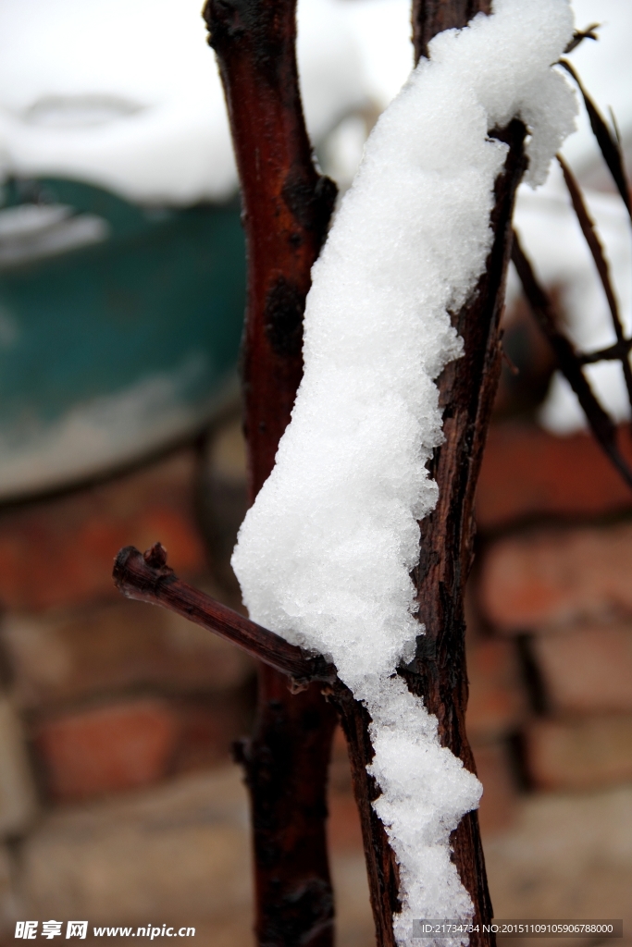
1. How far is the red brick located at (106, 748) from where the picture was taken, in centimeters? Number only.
74.7
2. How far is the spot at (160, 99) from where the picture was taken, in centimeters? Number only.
67.3
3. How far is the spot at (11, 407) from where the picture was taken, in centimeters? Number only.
69.7
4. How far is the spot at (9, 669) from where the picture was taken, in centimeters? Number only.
74.2
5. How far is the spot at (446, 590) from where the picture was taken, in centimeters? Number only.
36.9
